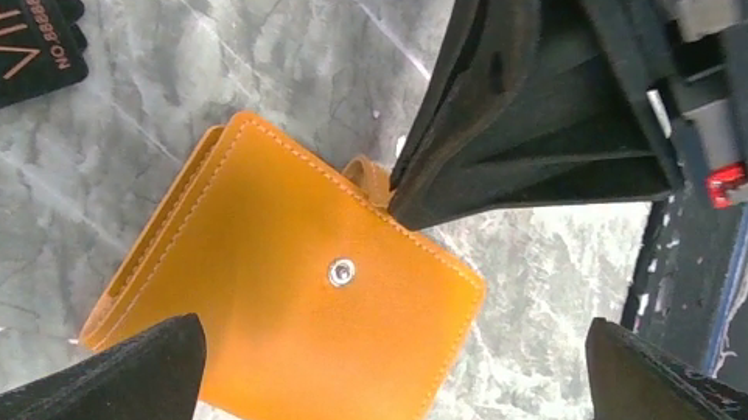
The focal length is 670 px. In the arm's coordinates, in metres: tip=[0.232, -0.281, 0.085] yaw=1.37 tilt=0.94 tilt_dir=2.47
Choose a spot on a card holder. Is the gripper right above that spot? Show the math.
Card holder: at (332, 297)
Spot straight below the gripper: (300, 300)
Gap right in the picture ≈ 0.010 m
Gap up in the picture ≈ 0.000 m
Picture right, in the arm's axes = (cos(yaw), sin(yaw)) = (cos(1.37), sin(1.37)) = (0.199, 0.980)
Picture up, in the arm's axes = (-sin(yaw), cos(yaw)) = (-0.980, 0.199)
Move = gap right × picture right + gap up × picture up = 0.010 × (0.199, 0.980) + 0.000 × (-0.980, 0.199) = (0.002, 0.010) m
Target = tip + move = (0.232, -0.281) + (0.002, 0.010) = (0.234, -0.271) m
Distance to move = √(0.002² + 0.010²) = 0.010 m
Lined up (within 0.02 m)? 0.010 < 0.02, so yes
